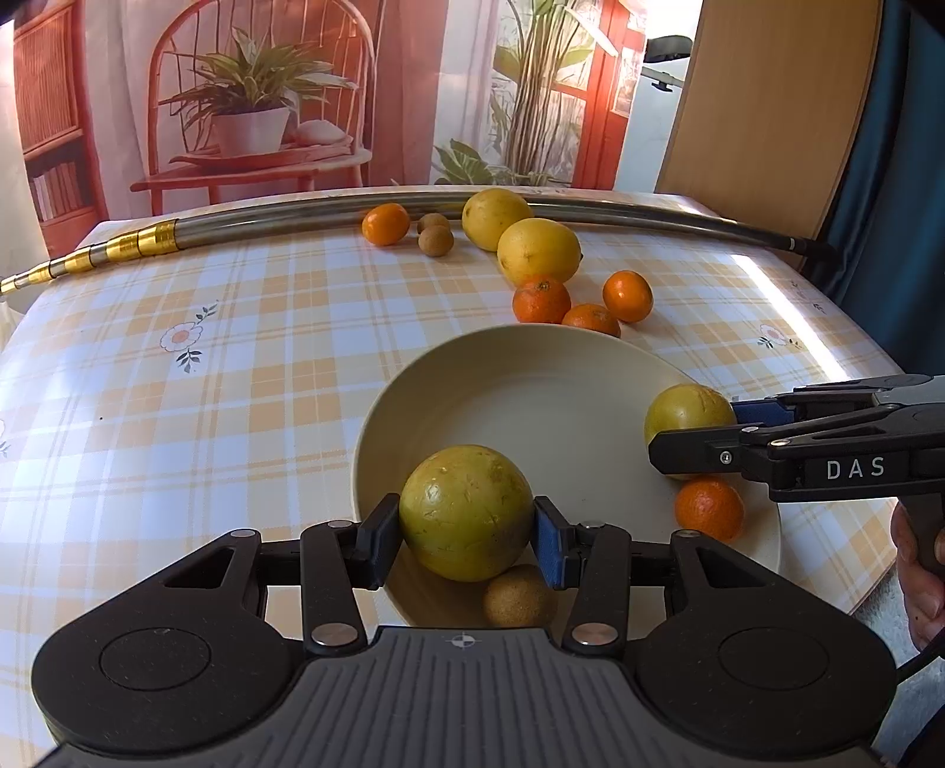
1. If a torch held at the camera lights two identical objects, which ends up lit more strongly, the small orange @ [710, 507] or the yellow fruit @ [536, 249]?
the small orange
2. For someone behind the camera facing the same way, is the small orange @ [710, 507] on their right-hand side?
yes
3. Starting your eye at the yellow-green round fruit @ [467, 500] in the image and moving it to the small orange @ [710, 507], does your gaze move left or right?
right
4. Which direction should the yellow fruit @ [536, 249] be pushed, toward the camera or away from the camera, so it ends up the same distance from the lens as the yellow-green round fruit @ [467, 500]?
toward the camera
